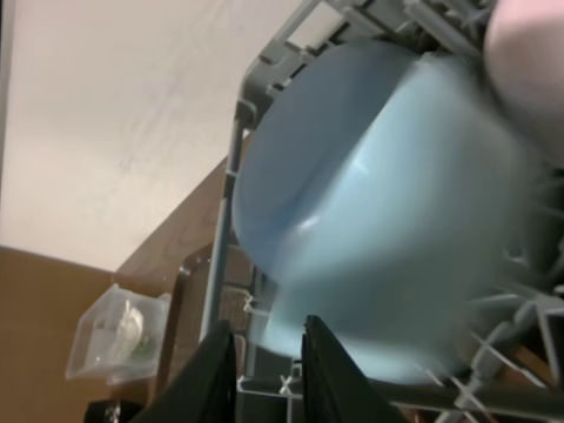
**Work out which of the surface at x=310, y=86 and the surface at x=450, y=190 is closer to the camera.
(A) the surface at x=310, y=86 (B) the surface at x=450, y=190**
(B) the surface at x=450, y=190

**Please identify which of the surface at x=135, y=274 and the surface at x=67, y=256 is nearest the camera.
(A) the surface at x=135, y=274 (B) the surface at x=67, y=256**
(A) the surface at x=135, y=274

**Let me know the depth of the surface at x=194, y=293.
(A) 441.3 centimetres (B) 60.6 centimetres (C) 117.5 centimetres (D) 227.7 centimetres**
(B) 60.6 centimetres

**Range to the surface at x=37, y=327?
(A) 104.7 centimetres (B) 321.9 centimetres (C) 221.4 centimetres (D) 152.3 centimetres**
(A) 104.7 centimetres

